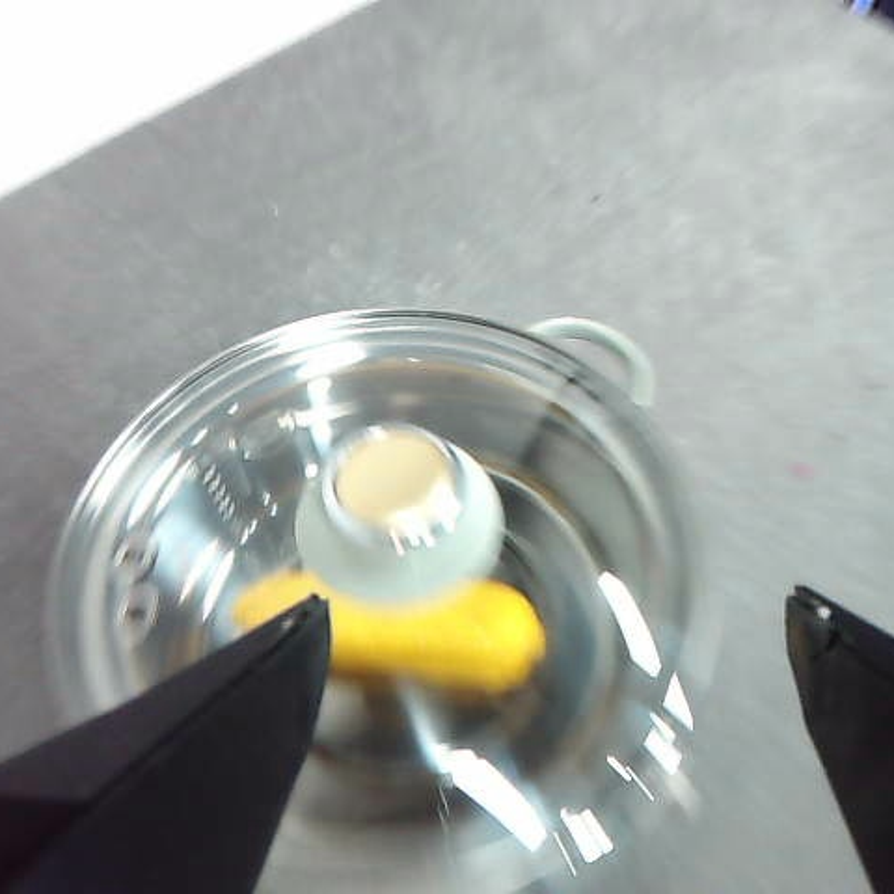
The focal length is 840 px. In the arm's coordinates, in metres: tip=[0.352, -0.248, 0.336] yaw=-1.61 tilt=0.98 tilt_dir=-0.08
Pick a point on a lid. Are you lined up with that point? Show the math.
Lid: at (190, 505)
Spot straight below the gripper: (527, 845)
Error right in the image ≈ -0.140 m
Error up in the image ≈ 0.128 m
Image right, in the arm's axes = (cos(yaw), sin(yaw)) = (cos(-1.61), sin(-1.61)) = (-0.039, -0.999)
Image up, in the arm's axes = (-sin(yaw), cos(yaw)) = (0.999, -0.039)
Move = error right · image right + error up · image up = -0.140 · (-0.039, -0.999) + 0.128 · (0.999, -0.039) = (0.133, 0.135) m
Target = tip + move = (0.352, -0.248) + (0.133, 0.135) = (0.485, -0.113) m
Length of the move = √(0.133² + 0.135²) = 0.190 m
Lined up (within 0.02 m)? 0.190 ≥ 0.02, so no
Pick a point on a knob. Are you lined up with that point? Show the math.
Knob: at (397, 513)
Spot straight below the gripper: (527, 845)
Error right in the image ≈ -0.045 m
Error up in the image ≈ 0.086 m
Image right, in the arm's axes = (cos(yaw), sin(yaw)) = (cos(-1.61), sin(-1.61)) = (-0.039, -0.999)
Image up, in the arm's axes = (-sin(yaw), cos(yaw)) = (0.999, -0.039)
Move = error right · image right + error up · image up = -0.045 · (-0.039, -0.999) + 0.086 · (0.999, -0.039) = (0.088, 0.042) m
Target = tip + move = (0.352, -0.248) + (0.088, 0.042) = (0.440, -0.206) m
Length of the move = √(0.088² + 0.042²) = 0.098 m
Lined up (within 0.02 m)? 0.098 ≥ 0.02, so no
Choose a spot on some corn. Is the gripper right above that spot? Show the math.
Corn: at (438, 636)
Spot straight below the gripper: (527, 845)
Error right in the image ≈ -0.037 m
Error up in the image ≈ 0.088 m
Image right, in the arm's axes = (cos(yaw), sin(yaw)) = (cos(-1.61), sin(-1.61)) = (-0.039, -0.999)
Image up, in the arm's axes = (-sin(yaw), cos(yaw)) = (0.999, -0.039)
Move = error right · image right + error up · image up = -0.037 · (-0.039, -0.999) + 0.088 · (0.999, -0.039) = (0.089, 0.034) m
Target = tip + move = (0.352, -0.248) + (0.089, 0.034) = (0.441, -0.214) m
Length of the move = √(0.089² + 0.034²) = 0.095 m
Lined up (within 0.02 m)? 0.095 ≥ 0.02, so no
